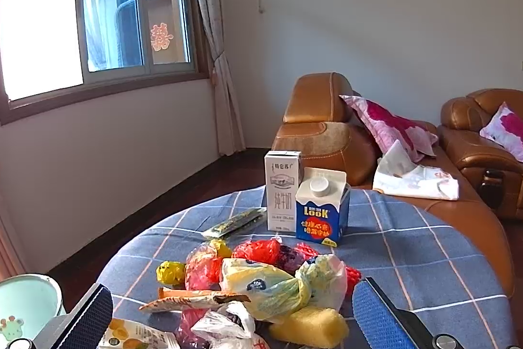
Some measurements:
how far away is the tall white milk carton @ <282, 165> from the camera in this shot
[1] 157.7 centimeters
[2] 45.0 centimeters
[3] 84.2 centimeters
[2]
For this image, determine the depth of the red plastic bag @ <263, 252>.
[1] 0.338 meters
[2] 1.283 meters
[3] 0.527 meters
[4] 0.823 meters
[1]
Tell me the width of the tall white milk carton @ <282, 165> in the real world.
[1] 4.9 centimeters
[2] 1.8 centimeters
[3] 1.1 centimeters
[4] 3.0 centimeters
[1]
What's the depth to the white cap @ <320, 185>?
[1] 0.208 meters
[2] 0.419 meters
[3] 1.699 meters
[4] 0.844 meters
[2]
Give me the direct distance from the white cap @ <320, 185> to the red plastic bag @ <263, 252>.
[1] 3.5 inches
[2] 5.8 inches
[2]
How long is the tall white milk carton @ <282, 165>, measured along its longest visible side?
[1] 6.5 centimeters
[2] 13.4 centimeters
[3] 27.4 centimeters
[2]
